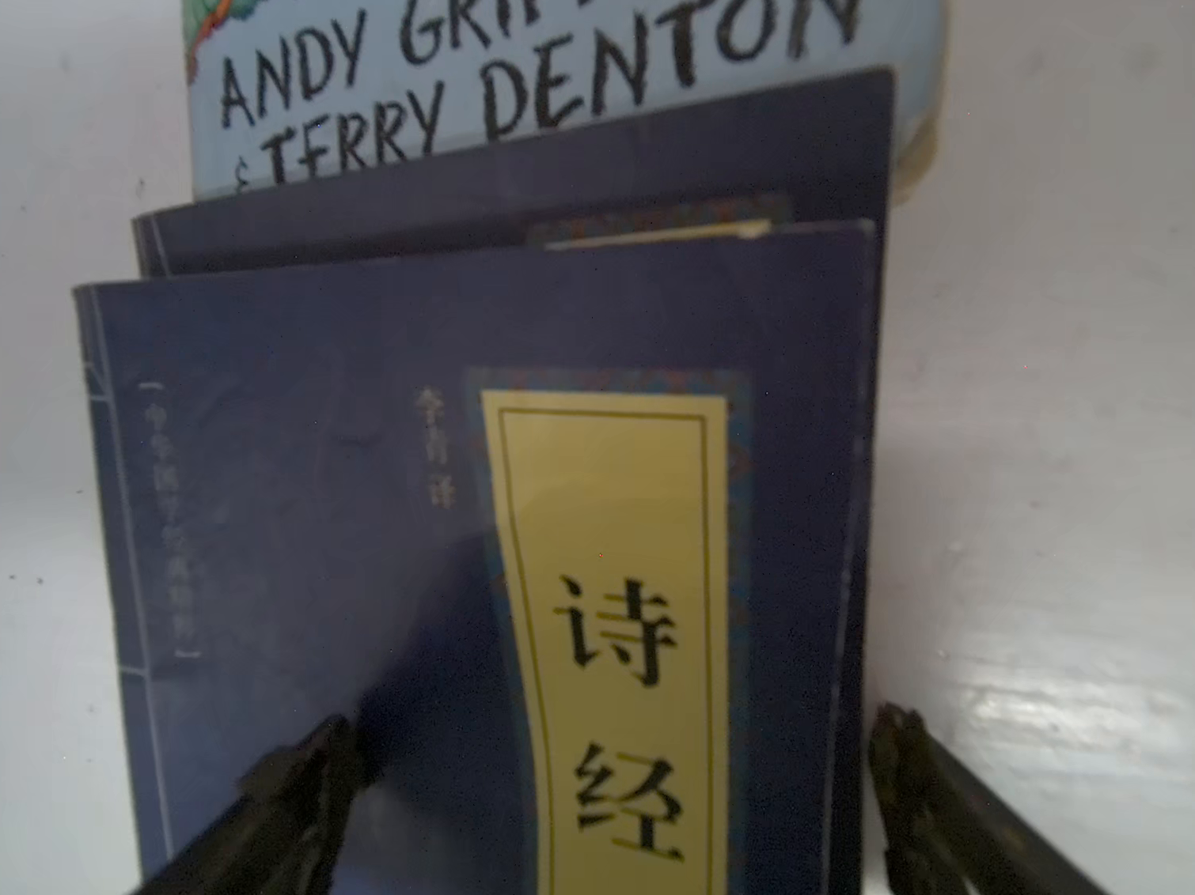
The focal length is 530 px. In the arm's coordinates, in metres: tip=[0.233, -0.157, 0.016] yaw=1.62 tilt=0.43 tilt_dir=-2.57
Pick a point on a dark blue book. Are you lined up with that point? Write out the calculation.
Dark blue book: pixel (310, 474)
Spot straight below the gripper: (605, 734)
Offset right in the image: about -0.049 m
Offset up in the image: about 0.044 m
Image right, in the arm's axes = (cos(yaw), sin(yaw)) = (cos(1.62), sin(1.62)) = (-0.049, 0.999)
Image up, in the arm's axes = (-sin(yaw), cos(yaw)) = (-0.999, -0.049)
Move = offset right * image right + offset up * image up = -0.049 * (-0.049, 0.999) + 0.044 * (-0.999, -0.049) = (-0.042, -0.051) m
New position = tip + move = (0.233, -0.157) + (-0.042, -0.051) = (0.191, -0.208) m
Distance to move = sqrt((-0.042)^2 + (-0.051)^2) = 0.066 m
Lined up (within 0.02 m)? 0.066 >= 0.02, so no
